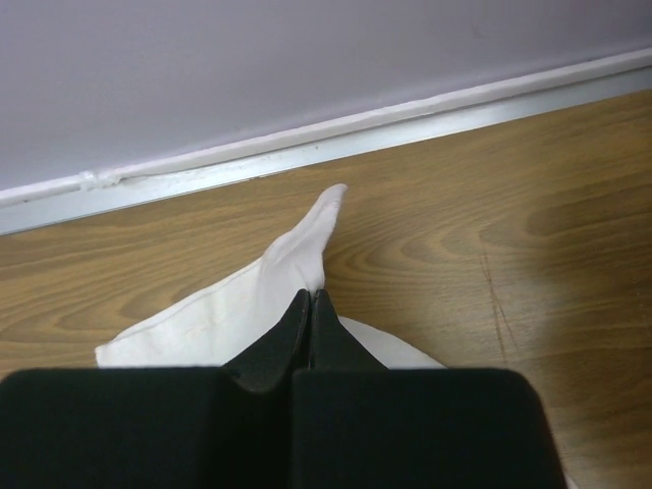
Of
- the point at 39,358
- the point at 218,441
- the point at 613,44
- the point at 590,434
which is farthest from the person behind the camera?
the point at 39,358

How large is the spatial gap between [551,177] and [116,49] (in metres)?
0.22

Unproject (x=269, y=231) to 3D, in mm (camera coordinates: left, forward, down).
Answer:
(35, 234, -9)

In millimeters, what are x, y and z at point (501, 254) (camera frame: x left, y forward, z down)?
(-91, 210, 4)

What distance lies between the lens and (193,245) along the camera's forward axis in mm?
242

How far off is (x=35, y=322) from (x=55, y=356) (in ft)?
0.09

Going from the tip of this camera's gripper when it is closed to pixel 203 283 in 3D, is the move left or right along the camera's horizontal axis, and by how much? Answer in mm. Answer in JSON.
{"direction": "left", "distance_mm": 68}

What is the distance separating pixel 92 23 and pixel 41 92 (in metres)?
0.06

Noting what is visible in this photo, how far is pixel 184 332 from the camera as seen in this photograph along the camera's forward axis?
0.23m

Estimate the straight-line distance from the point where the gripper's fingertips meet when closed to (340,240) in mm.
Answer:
82

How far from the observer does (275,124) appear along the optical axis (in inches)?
9.69

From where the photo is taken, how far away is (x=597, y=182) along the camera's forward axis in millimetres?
208

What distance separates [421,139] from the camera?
23.8 centimetres

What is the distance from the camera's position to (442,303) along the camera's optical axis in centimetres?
21.1

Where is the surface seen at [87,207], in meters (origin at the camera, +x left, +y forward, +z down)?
(0.167, 0.273, -0.027)

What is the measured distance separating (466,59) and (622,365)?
0.17 meters

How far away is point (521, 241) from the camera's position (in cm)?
21.0

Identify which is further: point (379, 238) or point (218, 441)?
point (379, 238)

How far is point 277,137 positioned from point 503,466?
0.785ft

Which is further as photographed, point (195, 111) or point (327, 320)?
point (195, 111)

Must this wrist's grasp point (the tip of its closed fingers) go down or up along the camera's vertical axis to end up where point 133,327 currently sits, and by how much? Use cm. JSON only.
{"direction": "down", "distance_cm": 2.9}

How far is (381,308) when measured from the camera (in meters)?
0.22

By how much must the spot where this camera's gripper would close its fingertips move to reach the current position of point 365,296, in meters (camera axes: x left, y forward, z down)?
(-0.026, 0.070, 0.008)

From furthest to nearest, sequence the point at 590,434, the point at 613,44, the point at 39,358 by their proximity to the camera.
the point at 39,358 > the point at 613,44 > the point at 590,434

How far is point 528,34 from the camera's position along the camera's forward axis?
0.648ft

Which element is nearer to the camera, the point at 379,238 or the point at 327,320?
the point at 327,320

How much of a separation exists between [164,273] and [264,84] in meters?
0.13
